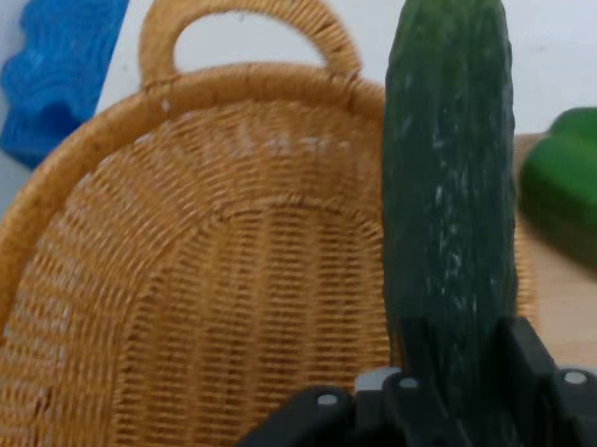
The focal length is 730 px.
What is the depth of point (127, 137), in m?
0.382
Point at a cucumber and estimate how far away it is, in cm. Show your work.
Position in the image: (448, 189)
Edges: (385, 231), (513, 227)
Apparent size = sqrt((513 - 385)^2 + (231 - 227)^2) = 128 px
True size: about 3.4 cm
Distance from the camera = focal length * true size / apparent size = 730 * 3.4 / 128 = 19.4 cm
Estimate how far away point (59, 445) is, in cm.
37.5
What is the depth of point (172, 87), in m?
0.370
